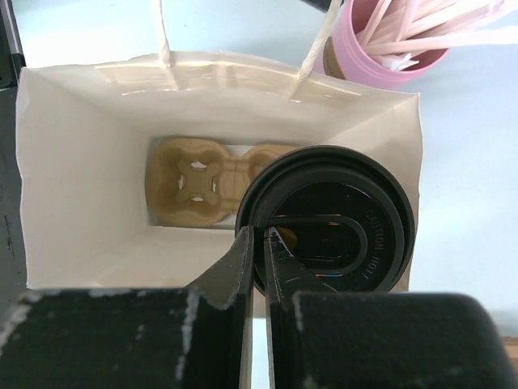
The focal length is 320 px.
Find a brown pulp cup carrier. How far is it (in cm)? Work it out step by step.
Position in the image: (197, 182)
Opposite edges: (216, 222), (222, 146)
Size in pixels = √((222 − 216)² + (222 − 146)²) = 76 px
True size ≈ 9.5 cm
Distance from the camera = focal length × true size / size in pixels = 320 × 9.5 / 76 = 40.0 cm
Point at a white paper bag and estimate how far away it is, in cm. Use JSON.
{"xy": [91, 119], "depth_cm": 24.6}
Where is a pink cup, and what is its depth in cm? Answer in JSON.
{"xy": [342, 60], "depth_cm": 33.1}
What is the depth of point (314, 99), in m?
0.22
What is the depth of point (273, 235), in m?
0.13
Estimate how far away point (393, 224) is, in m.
0.15
